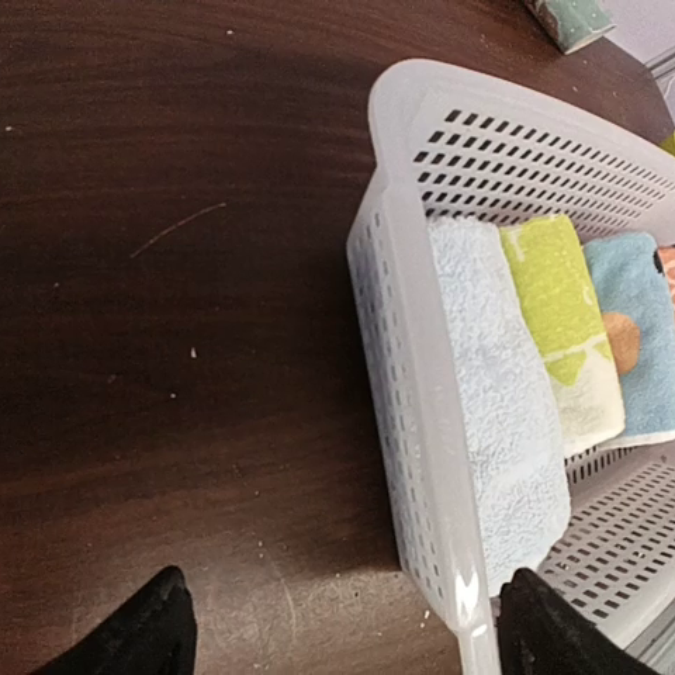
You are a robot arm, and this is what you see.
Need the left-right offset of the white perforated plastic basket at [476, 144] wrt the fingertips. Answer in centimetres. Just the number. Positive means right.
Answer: 6.1
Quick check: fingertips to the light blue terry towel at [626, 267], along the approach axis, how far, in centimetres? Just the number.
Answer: 19.1
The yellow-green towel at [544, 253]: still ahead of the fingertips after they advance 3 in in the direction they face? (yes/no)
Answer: yes
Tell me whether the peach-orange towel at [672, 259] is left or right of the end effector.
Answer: right
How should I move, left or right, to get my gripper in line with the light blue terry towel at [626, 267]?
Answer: right
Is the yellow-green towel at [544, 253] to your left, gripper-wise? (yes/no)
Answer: no
